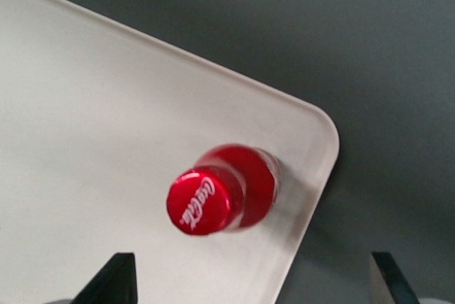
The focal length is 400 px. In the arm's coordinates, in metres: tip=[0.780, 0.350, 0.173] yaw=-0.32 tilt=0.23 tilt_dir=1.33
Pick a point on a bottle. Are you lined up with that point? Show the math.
Bottle: pixel (229, 191)
Where the gripper would land: (263, 221)
Gap right in the image: about -0.013 m
Gap up in the image: about 0.024 m
Image right, in the arm's axes = (cos(yaw), sin(yaw)) = (cos(-0.32), sin(-0.32)) = (0.949, -0.315)
Image up, in the arm's axes = (-sin(yaw), cos(yaw)) = (0.315, 0.949)
Move = gap right * image right + gap up * image up = -0.013 * (0.949, -0.315) + 0.024 * (0.315, 0.949) = (-0.005, 0.027) m
Goal = tip + move = (0.780, 0.350) + (-0.005, 0.027) = (0.775, 0.377) m
Distance to move = sqrt((-0.005)^2 + 0.027^2) = 0.027 m
Lined up (within 0.02 m)? 0.027 >= 0.02, so no
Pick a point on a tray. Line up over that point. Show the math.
Tray: pixel (73, 115)
Where the gripper would land: (263, 221)
Gap right in the image: about -0.171 m
Gap up in the image: about 0.083 m
Image right, in the arm's axes = (cos(yaw), sin(yaw)) = (cos(-0.32), sin(-0.32)) = (0.949, -0.315)
Image up, in the arm's axes = (-sin(yaw), cos(yaw)) = (0.315, 0.949)
Move = gap right * image right + gap up * image up = -0.171 * (0.949, -0.315) + 0.083 * (0.315, 0.949) = (-0.136, 0.133) m
Goal = tip + move = (0.780, 0.350) + (-0.136, 0.133) = (0.644, 0.483) m
Distance to move = sqrt((-0.136)^2 + 0.133^2) = 0.190 m
Lined up before the move (within 0.02 m)? 0.190 >= 0.02, so no
